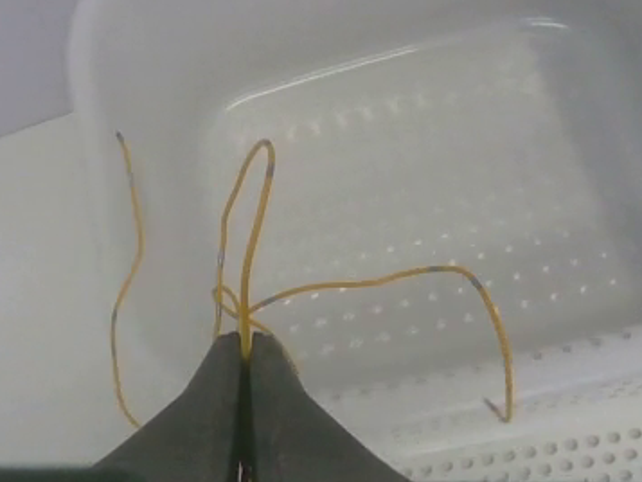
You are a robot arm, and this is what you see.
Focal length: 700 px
[request] From the camera, how far is the spot at (639, 175)?
[reply] 18.7 inches.
[request] From the camera, how far is the spot at (31, 432)?
[reply] 18.0 inches.
[request] From the camera, how far is the spot at (250, 378)?
[reply] 4.7 inches.
[request] From the camera, how far is the spot at (173, 234)?
[reply] 16.6 inches.
[request] From the camera, how far is the spot at (63, 90)?
[reply] 20.1 inches.
[request] From the camera, how far is the spot at (563, 389)?
[reply] 11.7 inches.
[request] distance from camera to the spot at (315, 193)?
[reply] 19.5 inches.
